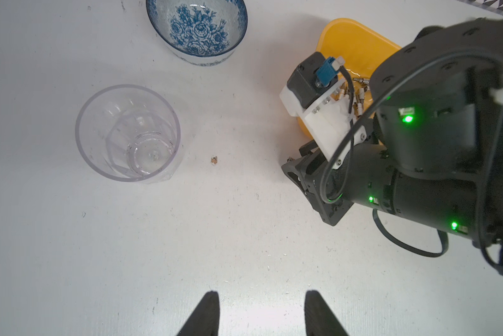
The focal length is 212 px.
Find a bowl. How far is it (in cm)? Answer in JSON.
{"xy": [196, 15], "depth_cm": 29.8}
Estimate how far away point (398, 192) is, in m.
0.16
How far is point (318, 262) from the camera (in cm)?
31.4
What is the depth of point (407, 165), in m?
0.14
